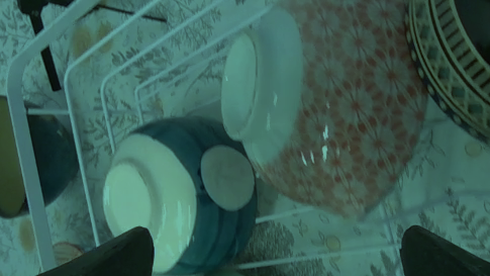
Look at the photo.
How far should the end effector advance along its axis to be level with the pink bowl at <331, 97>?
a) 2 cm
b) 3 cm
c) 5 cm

c) 5 cm

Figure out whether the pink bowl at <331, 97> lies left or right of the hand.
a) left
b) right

b) right

